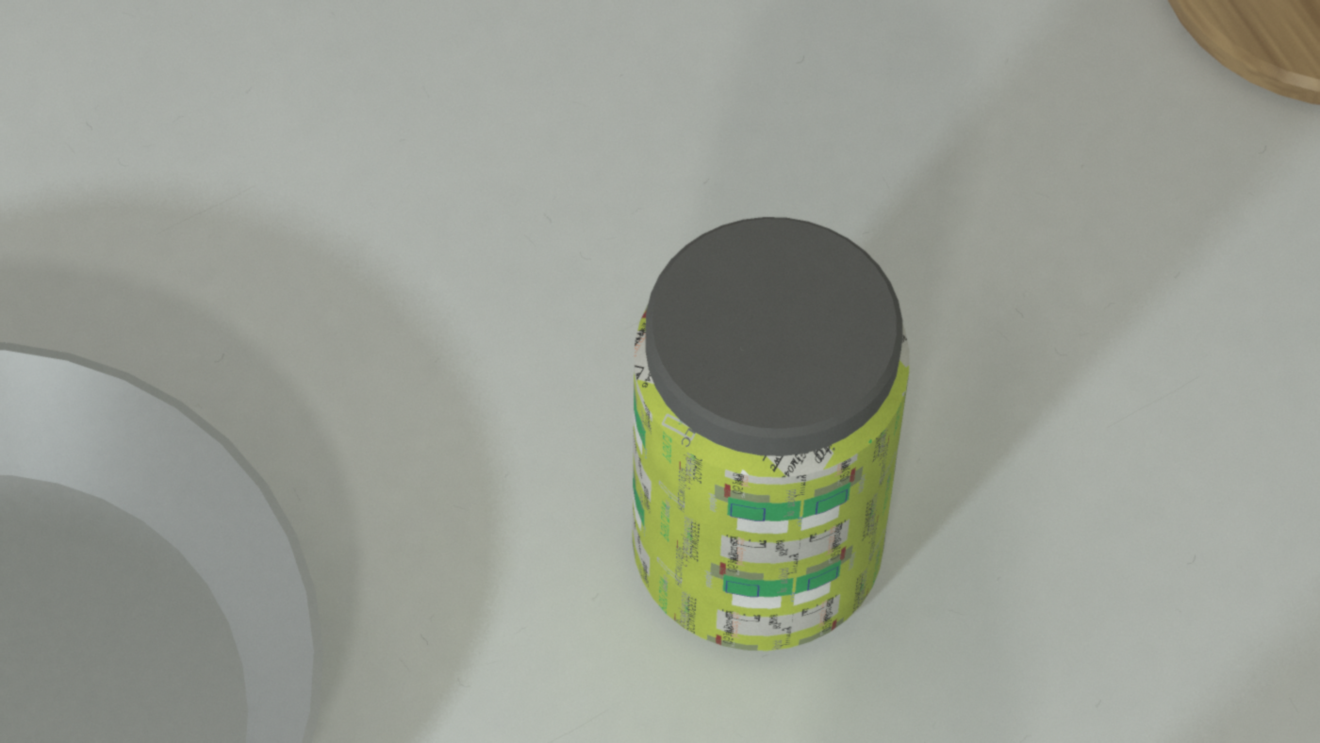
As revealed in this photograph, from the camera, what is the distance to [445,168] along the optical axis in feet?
4.037

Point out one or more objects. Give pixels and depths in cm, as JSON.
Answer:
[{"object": "jar", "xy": [766, 432], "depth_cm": 101.5}]

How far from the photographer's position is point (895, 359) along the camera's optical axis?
1028mm

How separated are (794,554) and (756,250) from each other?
98 millimetres

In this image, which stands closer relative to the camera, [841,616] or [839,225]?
[841,616]

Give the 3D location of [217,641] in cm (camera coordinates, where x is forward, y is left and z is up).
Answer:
(113.3, 14.3, -8.7)

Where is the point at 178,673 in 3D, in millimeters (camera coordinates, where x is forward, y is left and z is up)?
(1127, 155, -97)

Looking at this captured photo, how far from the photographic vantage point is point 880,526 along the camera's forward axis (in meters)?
1.104

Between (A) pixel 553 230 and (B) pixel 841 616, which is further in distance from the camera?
(A) pixel 553 230

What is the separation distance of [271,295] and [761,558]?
0.225m

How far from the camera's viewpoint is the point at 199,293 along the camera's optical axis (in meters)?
1.204

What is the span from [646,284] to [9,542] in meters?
0.233

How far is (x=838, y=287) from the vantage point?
3.409 ft

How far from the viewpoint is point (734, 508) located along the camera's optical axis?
1049mm

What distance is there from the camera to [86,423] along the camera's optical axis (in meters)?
1.147

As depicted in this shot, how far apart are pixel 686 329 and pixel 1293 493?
251 millimetres

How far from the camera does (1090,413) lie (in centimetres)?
118.4

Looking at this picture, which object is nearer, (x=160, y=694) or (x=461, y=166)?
(x=160, y=694)
